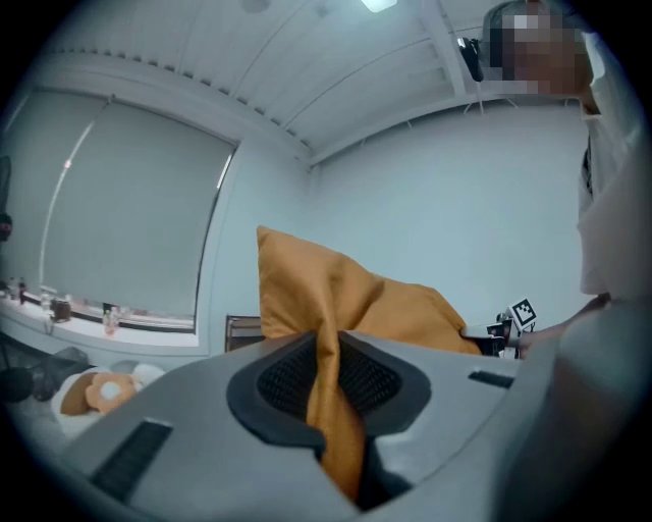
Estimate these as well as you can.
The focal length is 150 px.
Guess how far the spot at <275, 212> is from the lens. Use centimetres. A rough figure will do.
I'd say 171 centimetres.
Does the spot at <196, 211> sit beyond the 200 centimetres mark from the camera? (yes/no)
no
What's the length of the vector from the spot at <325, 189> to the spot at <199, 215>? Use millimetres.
I get 1516 millimetres.
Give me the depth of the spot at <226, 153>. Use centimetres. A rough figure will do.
Roughly 144 centimetres from the viewpoint.
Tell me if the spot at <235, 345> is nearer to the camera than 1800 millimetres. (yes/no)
yes
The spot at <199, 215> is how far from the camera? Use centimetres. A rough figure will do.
Roughly 128 centimetres.
